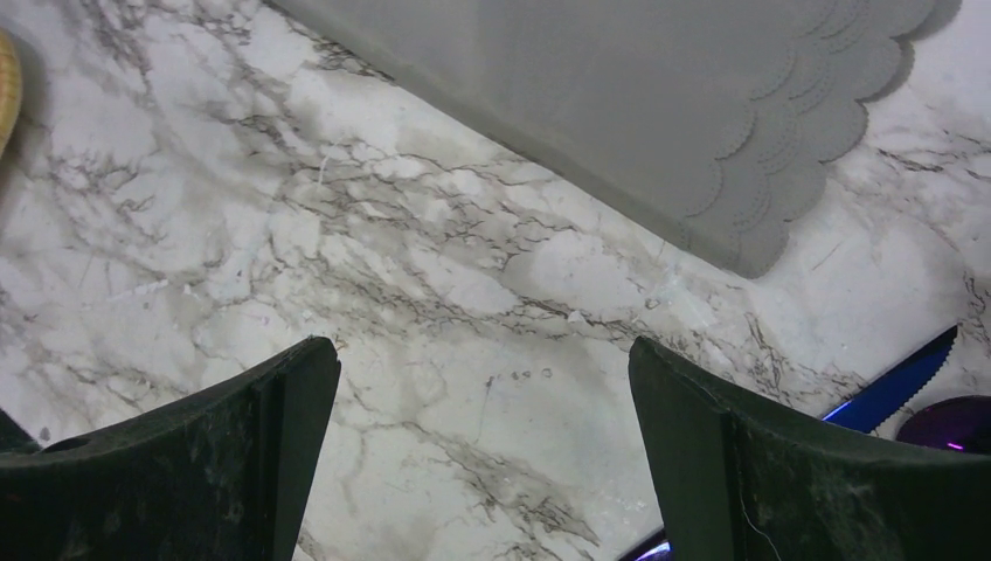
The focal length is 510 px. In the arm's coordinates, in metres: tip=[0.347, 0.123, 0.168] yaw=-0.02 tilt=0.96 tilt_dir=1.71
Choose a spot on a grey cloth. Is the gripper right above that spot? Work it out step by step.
Grey cloth: at (679, 99)
Going straight down, the gripper lands at: (551, 333)
Offset right in the image ≈ 0.074 m
Offset up in the image ≈ 0.127 m
Image right, in the arm's axes = (cos(yaw), sin(yaw)) = (cos(-0.02), sin(-0.02)) = (1.000, -0.020)
Image up, in the arm's axes = (-sin(yaw), cos(yaw)) = (0.020, 1.000)
Move = offset right * image right + offset up * image up = 0.074 * (1.000, -0.020) + 0.127 * (0.020, 1.000) = (0.077, 0.126) m
New position = tip + move = (0.347, 0.123) + (0.077, 0.126) = (0.424, 0.249) m
Distance to move = sqrt(0.077^2 + 0.126^2) = 0.148 m
Lined up (within 0.02 m)? 0.148 >= 0.02, so no
